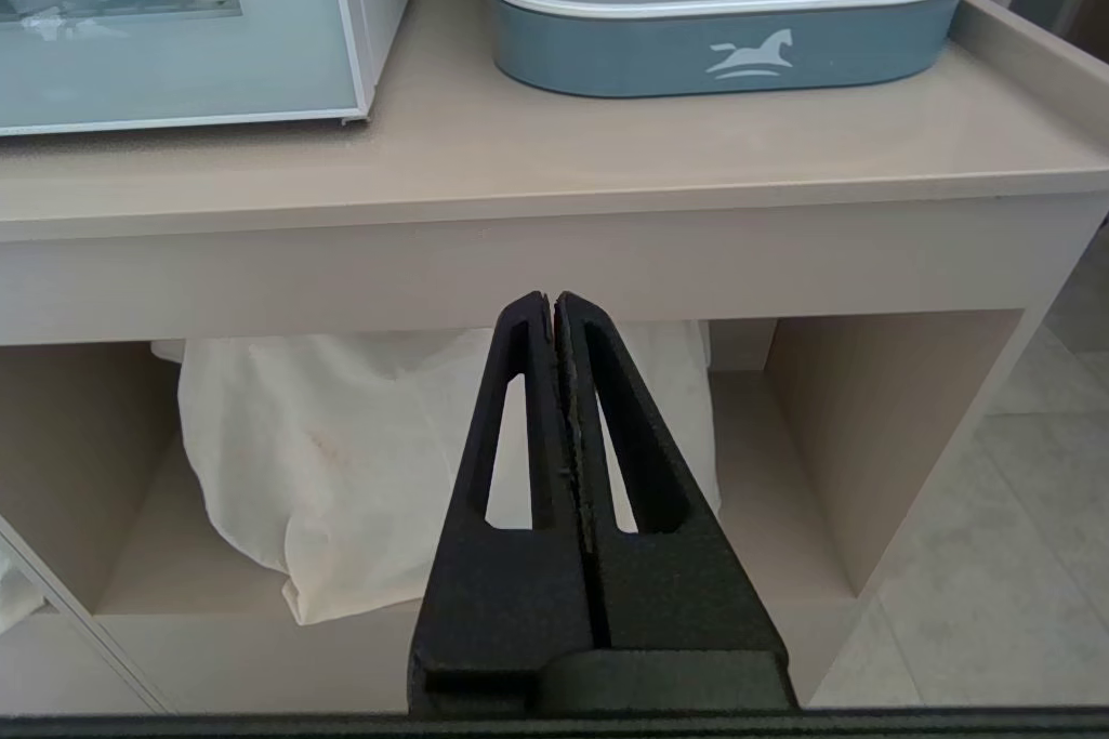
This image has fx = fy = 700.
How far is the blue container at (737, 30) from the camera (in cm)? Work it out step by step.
True size ≈ 31.2 cm
Opposite edges: (496, 30), (948, 30)
Apparent size = 948 - 496 = 452 px
Distance = focal length × true size / apparent size = 700 × 31.2 / 452 = 48.3 cm
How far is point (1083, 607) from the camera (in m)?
1.147
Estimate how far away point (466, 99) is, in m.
0.499
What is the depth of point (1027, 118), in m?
0.434
